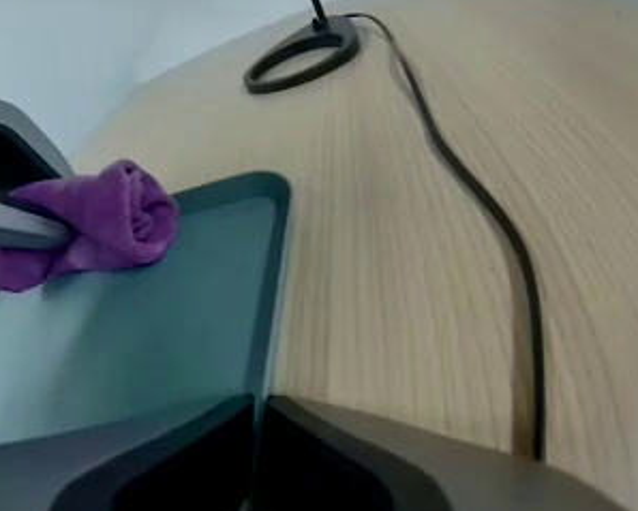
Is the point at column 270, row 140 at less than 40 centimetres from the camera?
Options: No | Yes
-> Yes
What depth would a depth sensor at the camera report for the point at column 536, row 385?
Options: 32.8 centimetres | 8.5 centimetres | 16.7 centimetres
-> 8.5 centimetres
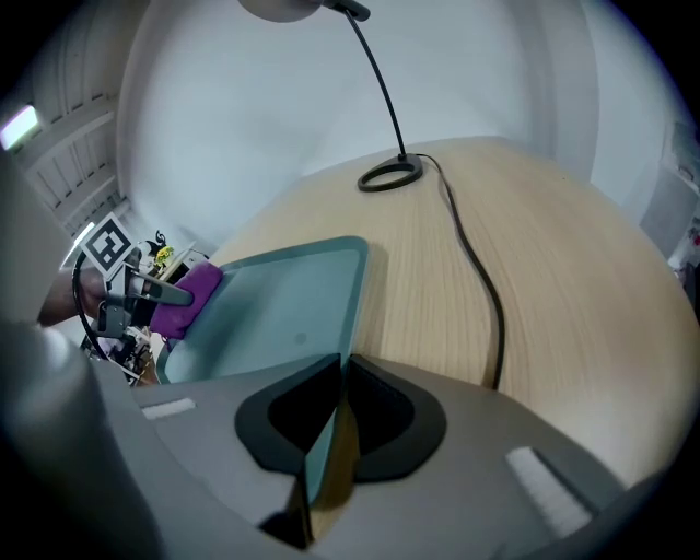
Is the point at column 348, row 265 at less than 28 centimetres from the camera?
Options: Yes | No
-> Yes
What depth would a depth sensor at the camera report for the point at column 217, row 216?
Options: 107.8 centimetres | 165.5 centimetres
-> 107.8 centimetres
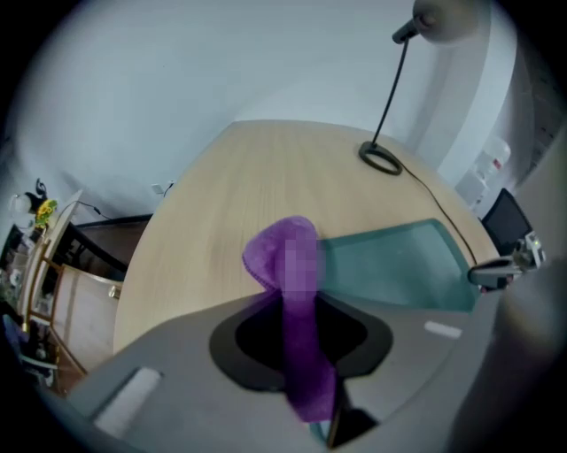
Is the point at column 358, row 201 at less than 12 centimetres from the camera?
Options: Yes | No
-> No
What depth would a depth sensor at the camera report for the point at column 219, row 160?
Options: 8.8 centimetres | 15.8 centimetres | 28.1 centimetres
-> 28.1 centimetres
